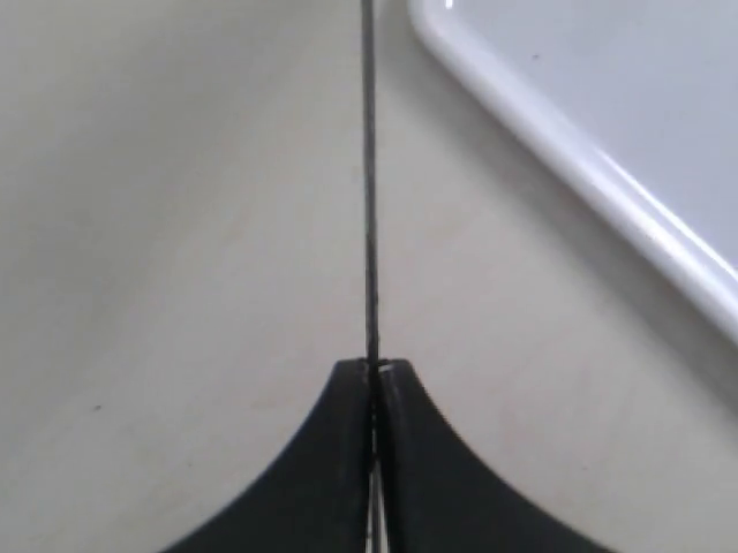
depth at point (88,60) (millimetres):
268
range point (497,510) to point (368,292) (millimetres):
153
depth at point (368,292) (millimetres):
217
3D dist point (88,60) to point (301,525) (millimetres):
268
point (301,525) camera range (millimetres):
63
